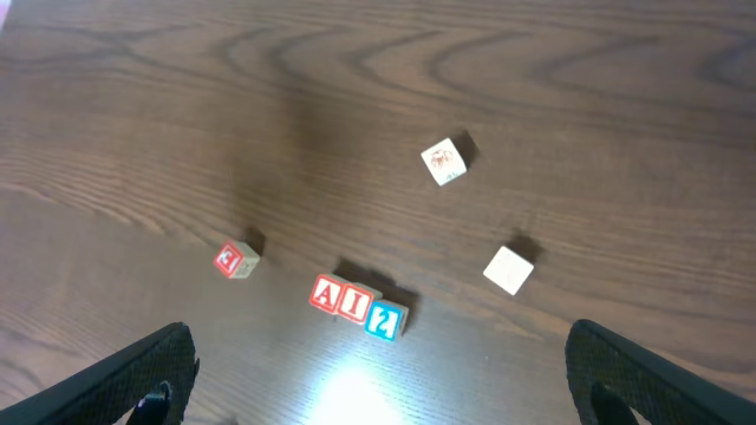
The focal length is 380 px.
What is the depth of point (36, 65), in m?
0.629
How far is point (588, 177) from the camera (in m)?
0.339
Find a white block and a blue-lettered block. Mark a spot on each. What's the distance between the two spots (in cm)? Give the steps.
White block: pixel (508, 270), depth: about 32.0 cm
Blue-lettered block: pixel (386, 316), depth: about 34.5 cm
Offset in the image plane: about 11.1 cm
Depth offset = 34.5 - 32.0 = 2.5 cm
Straight-line distance = sqrt(offset in the image plane^2 + depth offset^2) = sqrt(11.1^2 + 2.5^2) = 11.4 cm
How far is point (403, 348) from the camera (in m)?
0.366
